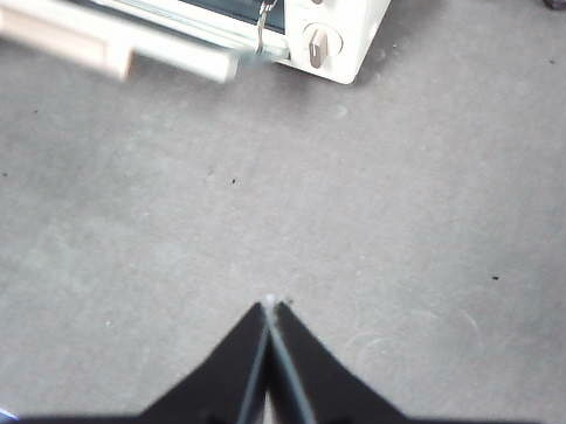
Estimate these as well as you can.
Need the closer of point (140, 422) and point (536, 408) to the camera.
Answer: point (140, 422)
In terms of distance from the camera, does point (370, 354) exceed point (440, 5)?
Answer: no
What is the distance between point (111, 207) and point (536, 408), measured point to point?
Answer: 39.8 centimetres
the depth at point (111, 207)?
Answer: 48.7 centimetres
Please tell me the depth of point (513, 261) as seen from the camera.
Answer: 46.8 centimetres
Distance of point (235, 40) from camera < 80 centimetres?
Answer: yes
